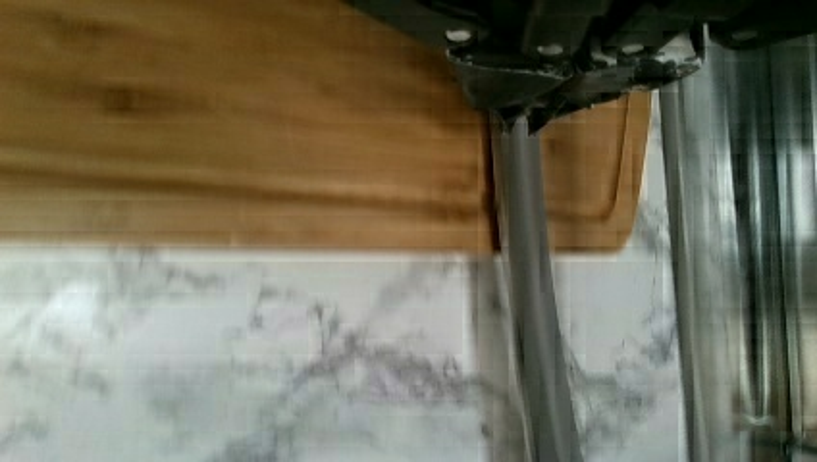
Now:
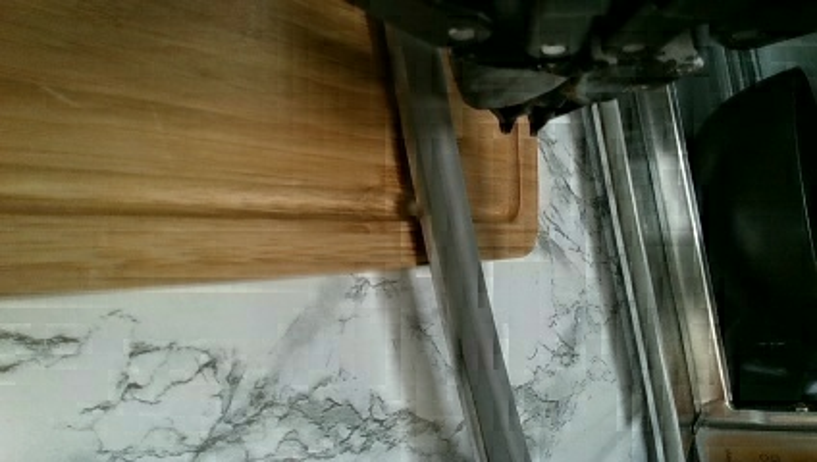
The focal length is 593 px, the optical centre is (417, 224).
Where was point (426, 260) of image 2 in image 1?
[504, 250]
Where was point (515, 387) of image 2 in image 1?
[591, 372]
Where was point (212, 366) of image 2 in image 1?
[318, 312]
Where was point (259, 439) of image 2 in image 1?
[348, 373]
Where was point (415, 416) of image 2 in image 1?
[485, 381]
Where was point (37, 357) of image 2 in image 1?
[197, 289]
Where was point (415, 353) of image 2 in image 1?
[492, 326]
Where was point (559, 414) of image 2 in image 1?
[641, 409]
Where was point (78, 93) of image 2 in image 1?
[234, 109]
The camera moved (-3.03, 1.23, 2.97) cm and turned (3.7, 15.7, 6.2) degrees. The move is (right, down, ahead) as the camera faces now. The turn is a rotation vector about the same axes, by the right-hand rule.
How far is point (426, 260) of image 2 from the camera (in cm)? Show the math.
Same point in image 1: (504, 250)
Lens distortion: small
Corrected for the turn = (504, 250) rotated by (-3.7, -15.7, -6.2) degrees = (345, 288)
Shift in x = 345 - 426 = -81 px
Pixels from centre = 345 - 417 = -72 px
Depth = (focal length × move right - pixels from centre × move ahead) / shift = (593 × (-3.03) - (-72) × 2.97) / (-81) = (-1796.79 - (-213.84)) / (-81) = -1582.95 / (-81) = 19.5 cm
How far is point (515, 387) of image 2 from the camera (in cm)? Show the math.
Same point in image 1: (591, 372)
Lens distortion: small
Corrected for the turn = (591, 372) rotated by (-3.7, -15.7, -6.2) degrees = (442, 395)
Shift in x = 442 - 515 = -73 px
Pixels from centre = 442 - 417 = 25 px
Depth = (focal length × move right - pixels from centre × move ahead) / shift = (593 × (-3.03) - 25 × 2.97) / (-73) = (-1796.79 - 74.25) / (-73) = -1871.04 / (-73) = 25.6 cm
